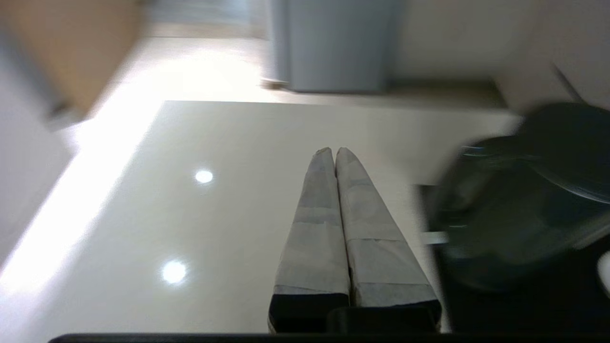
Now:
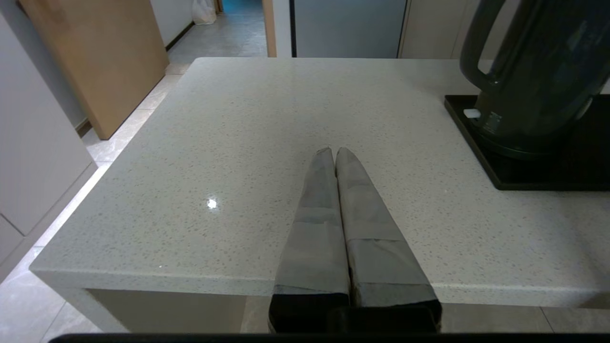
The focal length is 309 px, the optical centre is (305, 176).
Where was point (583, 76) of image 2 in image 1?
[554, 249]
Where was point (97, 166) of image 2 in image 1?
[71, 155]
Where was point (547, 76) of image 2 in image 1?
[516, 241]
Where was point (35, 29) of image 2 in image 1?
out of view
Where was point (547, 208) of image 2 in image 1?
out of view
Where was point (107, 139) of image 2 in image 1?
[80, 121]
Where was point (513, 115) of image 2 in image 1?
[479, 257]
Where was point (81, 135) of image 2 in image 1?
[48, 120]
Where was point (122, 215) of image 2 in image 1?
out of view
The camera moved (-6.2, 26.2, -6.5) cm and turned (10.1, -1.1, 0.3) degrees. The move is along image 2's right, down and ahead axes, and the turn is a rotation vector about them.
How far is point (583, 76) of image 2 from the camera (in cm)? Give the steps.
In image 1: (554, 249)
Lens distortion: small
Without the rotation = (554, 249) rotated by (-10.1, 1.1, -0.3) degrees = (580, 310)
Parallax in y = 310 - 76 = 234 px
Pixels from centre = 310 - 176 = 134 px
Depth = (focal length * move down - pixels from centre * move ahead) / parallax = (309 * 26.2 - 134 * (-6.5)) / 234 = (8095.8 - (-871)) / 234 = 8966.8 / 234 = 38.3 cm
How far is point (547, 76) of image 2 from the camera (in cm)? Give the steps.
In image 1: (516, 241)
Lens distortion: small
Without the rotation = (516, 241) rotated by (-10.1, 1.1, -0.3) degrees = (537, 301)
Parallax in y = 301 - 76 = 225 px
Pixels from centre = 301 - 176 = 125 px
Depth = (focal length * move down - pixels from centre * move ahead) / parallax = (309 * 26.2 - 125 * (-6.5)) / 225 = (8095.8 - (-812.5)) / 225 = 8908.3 / 225 = 39.6 cm
